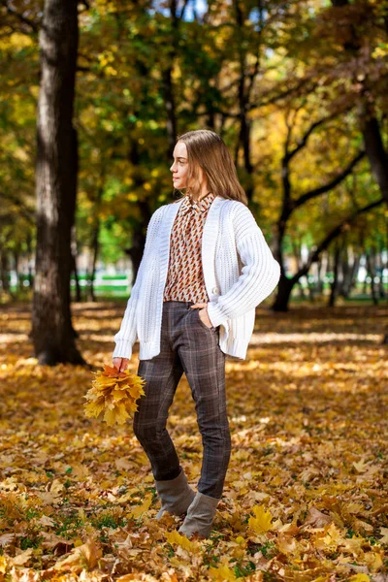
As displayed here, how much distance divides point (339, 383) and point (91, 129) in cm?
1190

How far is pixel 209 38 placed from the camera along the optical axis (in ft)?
58.4

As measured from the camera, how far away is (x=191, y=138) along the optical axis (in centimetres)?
371

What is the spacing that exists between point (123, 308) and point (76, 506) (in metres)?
23.7

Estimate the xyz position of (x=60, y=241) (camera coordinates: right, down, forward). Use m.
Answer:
(-1.97, -0.74, 10.42)

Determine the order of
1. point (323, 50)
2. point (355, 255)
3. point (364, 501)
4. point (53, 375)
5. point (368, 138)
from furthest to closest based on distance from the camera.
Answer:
point (355, 255), point (323, 50), point (368, 138), point (53, 375), point (364, 501)

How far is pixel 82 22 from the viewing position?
1546 cm

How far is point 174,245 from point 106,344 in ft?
34.1

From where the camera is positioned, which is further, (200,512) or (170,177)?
(170,177)

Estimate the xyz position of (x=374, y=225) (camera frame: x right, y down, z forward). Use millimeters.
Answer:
(7119, -2577, 27766)

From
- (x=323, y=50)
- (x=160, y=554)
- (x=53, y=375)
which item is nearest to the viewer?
(x=160, y=554)

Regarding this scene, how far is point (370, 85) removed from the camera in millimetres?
12430

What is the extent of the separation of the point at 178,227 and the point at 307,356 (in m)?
9.19

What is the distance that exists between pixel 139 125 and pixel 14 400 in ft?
39.9

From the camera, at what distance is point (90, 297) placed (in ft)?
109

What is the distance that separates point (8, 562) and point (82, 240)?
42.9m

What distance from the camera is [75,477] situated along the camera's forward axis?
5176mm

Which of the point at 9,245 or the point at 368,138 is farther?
the point at 9,245

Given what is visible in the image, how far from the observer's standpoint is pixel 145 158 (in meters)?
20.1

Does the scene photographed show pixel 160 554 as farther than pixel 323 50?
No

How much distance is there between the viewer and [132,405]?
360 cm

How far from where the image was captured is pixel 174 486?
4004 mm

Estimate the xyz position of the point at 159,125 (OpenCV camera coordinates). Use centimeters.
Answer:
(-95, -458, 1955)
